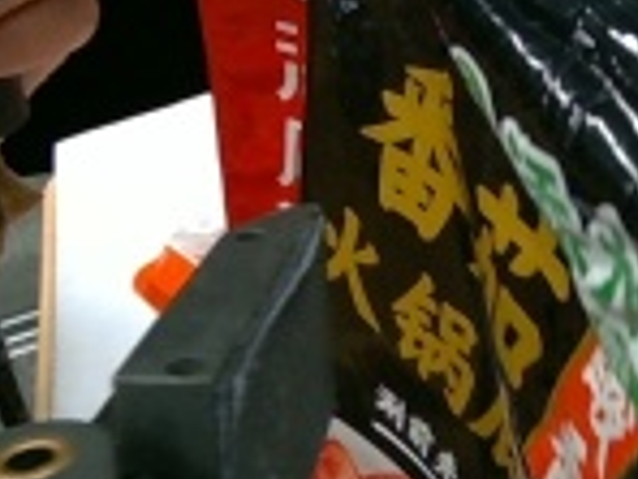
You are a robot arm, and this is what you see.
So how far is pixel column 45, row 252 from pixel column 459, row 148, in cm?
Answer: 38
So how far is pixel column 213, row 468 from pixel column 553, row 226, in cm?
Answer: 4
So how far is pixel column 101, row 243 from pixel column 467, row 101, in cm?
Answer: 36
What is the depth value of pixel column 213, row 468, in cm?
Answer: 7
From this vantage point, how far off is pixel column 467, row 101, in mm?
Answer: 107
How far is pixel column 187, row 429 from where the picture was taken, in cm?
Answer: 7
